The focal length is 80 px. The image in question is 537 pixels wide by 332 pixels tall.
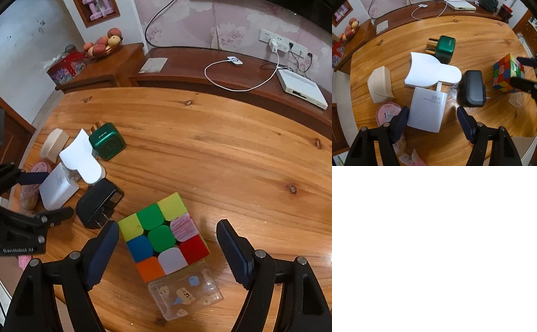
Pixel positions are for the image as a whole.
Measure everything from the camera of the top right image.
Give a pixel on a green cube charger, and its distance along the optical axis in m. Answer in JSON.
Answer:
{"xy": [445, 48], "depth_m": 0.112}

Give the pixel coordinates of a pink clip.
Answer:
[415, 164]

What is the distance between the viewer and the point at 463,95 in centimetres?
12.0

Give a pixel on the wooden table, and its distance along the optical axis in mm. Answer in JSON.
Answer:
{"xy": [473, 35], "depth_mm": 170}

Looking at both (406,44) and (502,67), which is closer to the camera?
(502,67)

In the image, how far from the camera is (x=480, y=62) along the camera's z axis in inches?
5.96

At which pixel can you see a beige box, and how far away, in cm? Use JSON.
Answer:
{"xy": [381, 84], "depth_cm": 11.2}

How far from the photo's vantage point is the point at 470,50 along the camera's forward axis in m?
0.16

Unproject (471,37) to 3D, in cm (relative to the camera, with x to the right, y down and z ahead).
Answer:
(9.0, -10.9, 16.7)

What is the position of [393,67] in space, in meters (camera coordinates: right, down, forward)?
(-0.076, -0.030, 0.144)

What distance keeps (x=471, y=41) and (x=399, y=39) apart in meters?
0.16

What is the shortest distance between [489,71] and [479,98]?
0.255 feet

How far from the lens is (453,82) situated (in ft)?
0.40

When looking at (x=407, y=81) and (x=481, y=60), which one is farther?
(x=481, y=60)

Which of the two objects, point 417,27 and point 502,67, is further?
point 417,27

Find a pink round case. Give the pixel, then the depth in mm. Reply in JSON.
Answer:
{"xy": [387, 113], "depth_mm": 103}

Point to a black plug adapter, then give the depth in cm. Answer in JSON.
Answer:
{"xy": [472, 88], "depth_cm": 11.4}

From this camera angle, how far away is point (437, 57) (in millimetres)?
126

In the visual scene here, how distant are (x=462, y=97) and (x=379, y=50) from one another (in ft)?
0.65

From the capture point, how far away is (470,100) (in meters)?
0.11

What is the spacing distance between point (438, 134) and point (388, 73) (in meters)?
0.13

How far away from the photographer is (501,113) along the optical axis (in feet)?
0.42

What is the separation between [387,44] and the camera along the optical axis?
0.16 m
